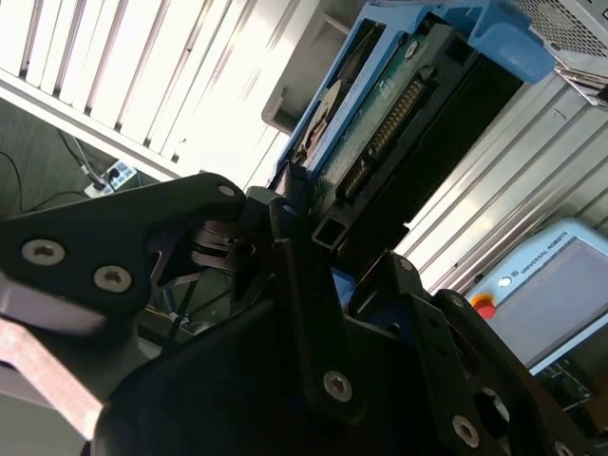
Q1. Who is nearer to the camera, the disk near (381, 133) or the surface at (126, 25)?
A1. the disk near (381, 133)

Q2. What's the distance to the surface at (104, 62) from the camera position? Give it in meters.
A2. roughly 0.445 meters

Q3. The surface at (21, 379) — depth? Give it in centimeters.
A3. roughly 7.0 centimeters

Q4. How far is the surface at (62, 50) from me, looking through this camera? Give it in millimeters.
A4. roughly 441 millimeters

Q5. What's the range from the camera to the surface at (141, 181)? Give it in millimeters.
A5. roughly 1432 millimeters

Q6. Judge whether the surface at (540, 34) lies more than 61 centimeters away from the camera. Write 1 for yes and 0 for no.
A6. 0

